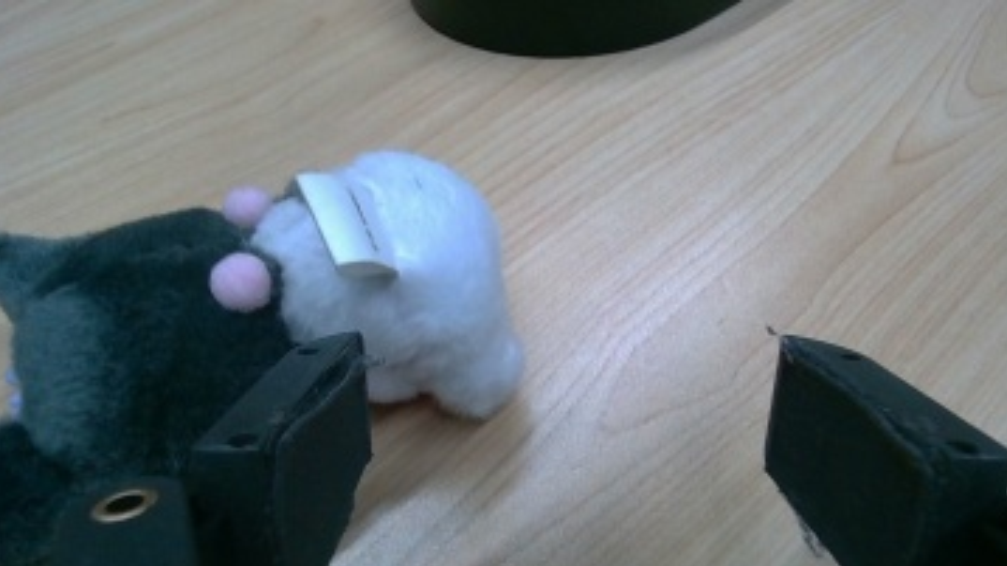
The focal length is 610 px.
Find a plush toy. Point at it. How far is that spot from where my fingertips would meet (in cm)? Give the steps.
Where the fingertips would meet: at (564, 379), depth: about 11.4 cm
Plush toy: at (378, 232), depth: about 10.6 cm
Forward = object depth - fingertip depth = 10.6 - 11.4 = -0.8 cm
Right of the fingertips: about -3.3 cm
Down from the fingertips: about -2.6 cm
Straight-line distance = sqrt(forward^2 + right^2 + down^2) = sqrt((-0.8)^2 + (-3.3)^2 + (-2.6)^2) = 4.3 cm
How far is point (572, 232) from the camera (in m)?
0.18
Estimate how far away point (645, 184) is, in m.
0.19
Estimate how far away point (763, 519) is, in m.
0.13
